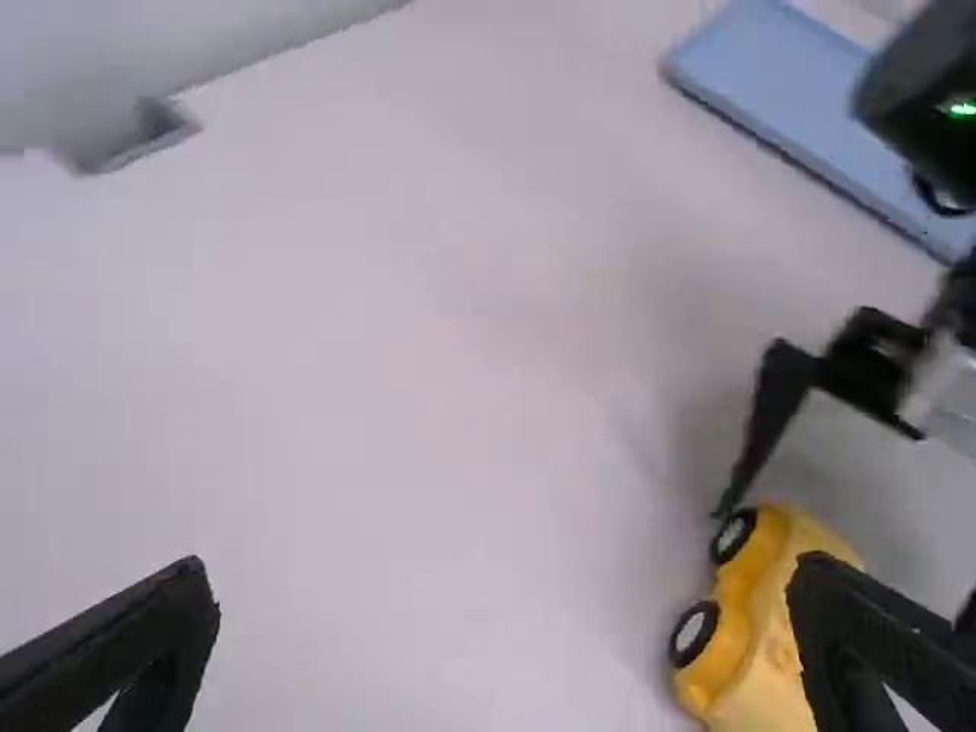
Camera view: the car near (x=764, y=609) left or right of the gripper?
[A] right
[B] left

[A] right

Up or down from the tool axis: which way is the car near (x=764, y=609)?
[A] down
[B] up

[A] down

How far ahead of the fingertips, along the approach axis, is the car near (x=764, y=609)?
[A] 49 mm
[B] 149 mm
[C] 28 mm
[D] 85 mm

[D] 85 mm

